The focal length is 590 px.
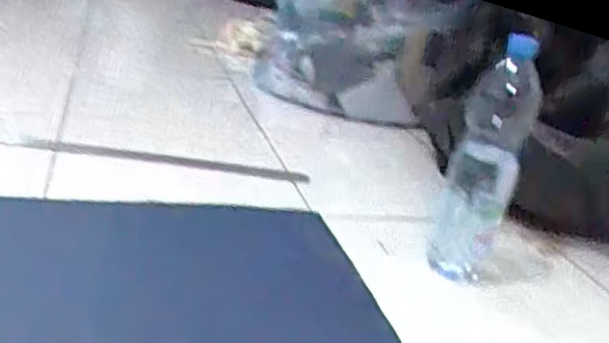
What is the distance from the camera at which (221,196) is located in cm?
103.9

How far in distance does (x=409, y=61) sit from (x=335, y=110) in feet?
0.684

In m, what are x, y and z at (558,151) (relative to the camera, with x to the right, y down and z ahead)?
(0.408, -0.032, 0.947)

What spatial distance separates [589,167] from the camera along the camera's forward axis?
96.8 centimetres

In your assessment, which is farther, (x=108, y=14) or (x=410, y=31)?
(x=108, y=14)

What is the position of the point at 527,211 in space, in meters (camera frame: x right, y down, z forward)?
(0.383, 0.069, 1.012)

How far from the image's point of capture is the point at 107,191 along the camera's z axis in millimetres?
1062

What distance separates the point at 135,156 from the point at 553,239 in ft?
2.432

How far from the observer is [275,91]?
1499 mm

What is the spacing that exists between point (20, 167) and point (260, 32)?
3.174ft

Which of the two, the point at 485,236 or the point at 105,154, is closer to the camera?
the point at 485,236

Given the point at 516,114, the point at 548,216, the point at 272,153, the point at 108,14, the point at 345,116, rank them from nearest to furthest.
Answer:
1. the point at 516,114
2. the point at 548,216
3. the point at 272,153
4. the point at 345,116
5. the point at 108,14

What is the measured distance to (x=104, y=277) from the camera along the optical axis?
28.51 inches

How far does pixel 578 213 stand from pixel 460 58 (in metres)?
0.765

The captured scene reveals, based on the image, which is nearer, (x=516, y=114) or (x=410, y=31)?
(x=516, y=114)

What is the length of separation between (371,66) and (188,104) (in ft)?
1.451

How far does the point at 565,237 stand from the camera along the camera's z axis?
3.379ft

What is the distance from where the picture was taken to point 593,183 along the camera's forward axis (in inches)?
38.58

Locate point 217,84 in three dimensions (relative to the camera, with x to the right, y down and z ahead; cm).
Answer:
(-22.1, -22.1, 149.3)

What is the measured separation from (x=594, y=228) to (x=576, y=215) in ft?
0.138

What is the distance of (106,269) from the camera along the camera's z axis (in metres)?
0.711

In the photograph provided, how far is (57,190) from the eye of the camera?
1.058 meters

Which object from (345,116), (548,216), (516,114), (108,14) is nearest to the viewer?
(516,114)
